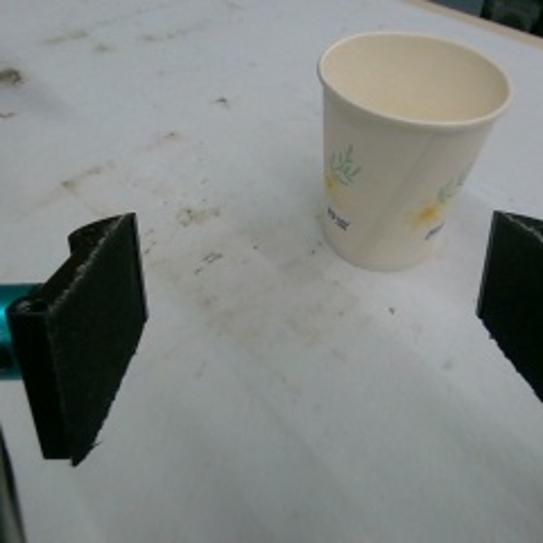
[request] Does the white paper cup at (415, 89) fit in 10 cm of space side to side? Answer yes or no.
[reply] Yes
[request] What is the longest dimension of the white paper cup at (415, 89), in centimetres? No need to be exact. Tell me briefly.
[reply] Along its longest axis, the white paper cup at (415, 89) measures 10 cm.
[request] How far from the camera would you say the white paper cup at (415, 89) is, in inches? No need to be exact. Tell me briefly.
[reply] The range from the camera to the white paper cup at (415, 89) is 8 in.
